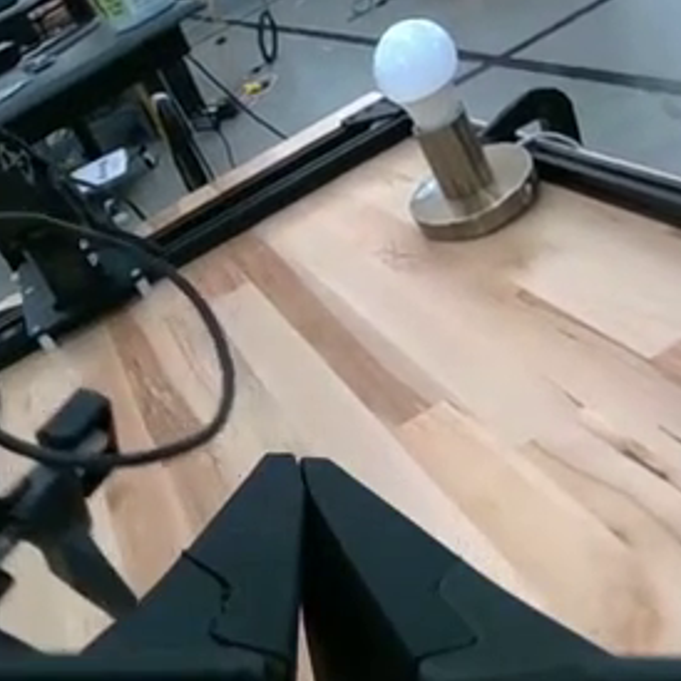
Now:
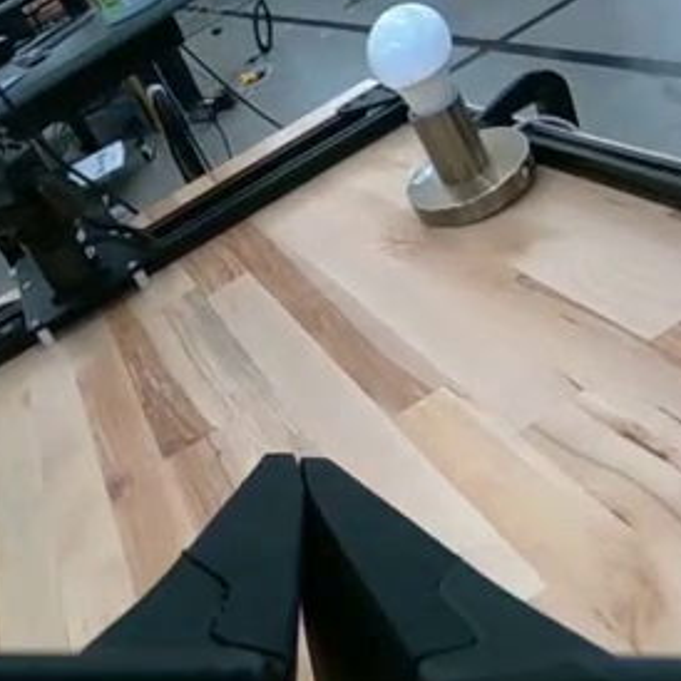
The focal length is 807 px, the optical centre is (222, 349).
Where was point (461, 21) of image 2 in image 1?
[465, 35]
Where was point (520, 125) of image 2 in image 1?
[524, 141]
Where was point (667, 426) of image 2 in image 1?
[666, 445]
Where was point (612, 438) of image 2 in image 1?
[612, 456]
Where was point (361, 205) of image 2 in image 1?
[364, 217]
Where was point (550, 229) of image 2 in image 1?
[552, 246]
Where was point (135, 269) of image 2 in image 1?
[138, 277]
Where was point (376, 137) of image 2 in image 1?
[380, 150]
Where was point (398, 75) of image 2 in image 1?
[404, 91]
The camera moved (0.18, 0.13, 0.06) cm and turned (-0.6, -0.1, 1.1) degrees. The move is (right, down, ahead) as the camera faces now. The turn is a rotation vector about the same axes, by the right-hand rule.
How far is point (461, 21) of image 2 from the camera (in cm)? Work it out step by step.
Same point in image 1: (465, 35)
Lens distortion: small
With the camera's turn undone = (465, 35) rotated by (0.6, 0.1, -1.1) degrees = (461, 20)
Shift in y = 20 − 21 = -1 px, too small to triangulate
Depth by eye ≈ 361.8 cm
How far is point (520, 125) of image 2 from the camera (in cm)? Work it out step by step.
Same point in image 1: (524, 141)
Lens distortion: small
With the camera's turn undone = (524, 141) rotated by (0.6, 0.1, -1.1) degrees = (522, 126)
Shift in x = 522 − 520 = 2 px, too small to triangulate
Depth by eye ≈ 63.6 cm
